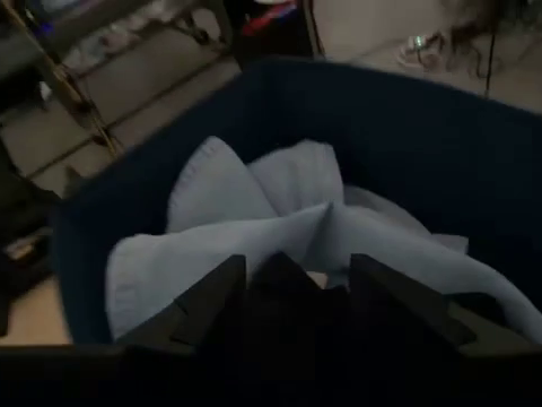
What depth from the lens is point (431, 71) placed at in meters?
1.88

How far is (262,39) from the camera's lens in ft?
6.28

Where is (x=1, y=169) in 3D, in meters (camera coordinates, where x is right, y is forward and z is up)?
(-0.405, 0.536, 0.052)

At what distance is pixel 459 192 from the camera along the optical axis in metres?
0.31

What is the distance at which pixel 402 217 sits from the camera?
344 millimetres

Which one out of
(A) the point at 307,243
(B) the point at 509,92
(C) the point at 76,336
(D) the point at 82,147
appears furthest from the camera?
(D) the point at 82,147

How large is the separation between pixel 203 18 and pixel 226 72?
29.62 inches

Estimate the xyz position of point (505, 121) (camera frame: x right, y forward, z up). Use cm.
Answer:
(15.9, 25.0, 5.6)

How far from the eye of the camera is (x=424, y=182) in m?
0.33

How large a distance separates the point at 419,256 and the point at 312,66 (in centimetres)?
20.5

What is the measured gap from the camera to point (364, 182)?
0.38 metres

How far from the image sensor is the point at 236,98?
0.37m

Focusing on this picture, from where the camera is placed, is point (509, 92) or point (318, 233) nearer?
point (318, 233)

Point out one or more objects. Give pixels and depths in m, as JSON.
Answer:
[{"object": "black garment", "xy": [289, 296], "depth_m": 0.221}]

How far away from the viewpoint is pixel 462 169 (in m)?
0.29

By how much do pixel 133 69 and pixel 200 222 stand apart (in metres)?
3.05

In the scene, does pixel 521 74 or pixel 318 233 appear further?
pixel 521 74

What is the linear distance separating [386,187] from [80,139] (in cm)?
245.0
